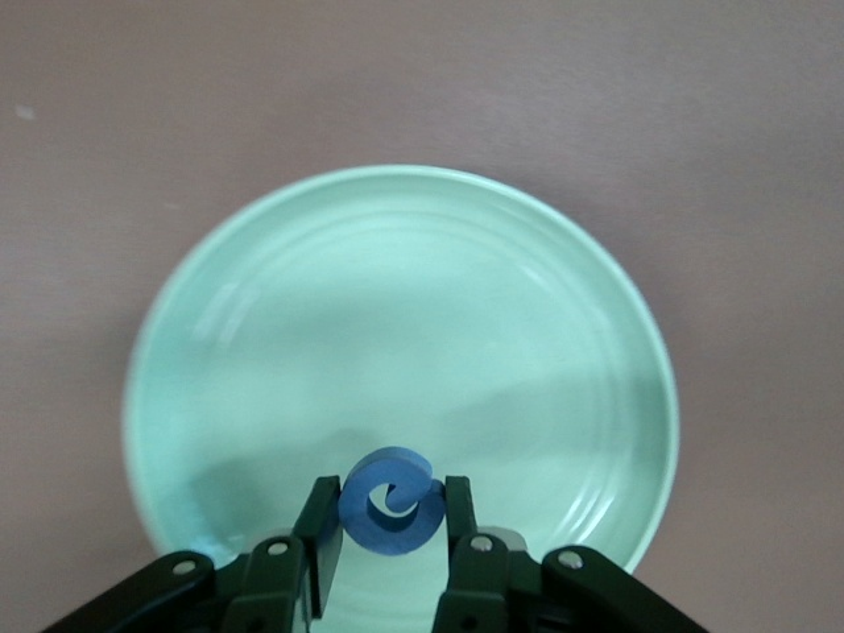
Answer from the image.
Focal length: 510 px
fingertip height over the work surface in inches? Roughly 1.9 inches
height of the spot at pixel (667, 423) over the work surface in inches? Roughly 1.0 inches
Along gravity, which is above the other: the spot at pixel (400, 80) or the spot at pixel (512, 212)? The spot at pixel (512, 212)
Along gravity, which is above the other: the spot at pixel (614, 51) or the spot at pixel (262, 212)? The spot at pixel (262, 212)
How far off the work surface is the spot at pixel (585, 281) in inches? Roughly 0.6 inches
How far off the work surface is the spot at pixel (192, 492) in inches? Roughly 0.6 inches
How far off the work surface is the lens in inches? Roughly 7.8 inches
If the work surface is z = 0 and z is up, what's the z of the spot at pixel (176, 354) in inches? Roughly 0.7 inches
